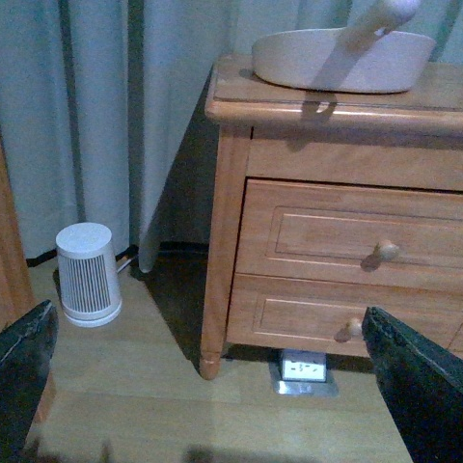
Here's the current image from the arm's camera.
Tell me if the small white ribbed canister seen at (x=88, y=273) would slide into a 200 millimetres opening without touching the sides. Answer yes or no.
yes

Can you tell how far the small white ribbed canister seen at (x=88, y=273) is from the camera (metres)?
approx. 0.780 metres

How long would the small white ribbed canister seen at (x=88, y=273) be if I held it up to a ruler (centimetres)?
approx. 22.4 centimetres

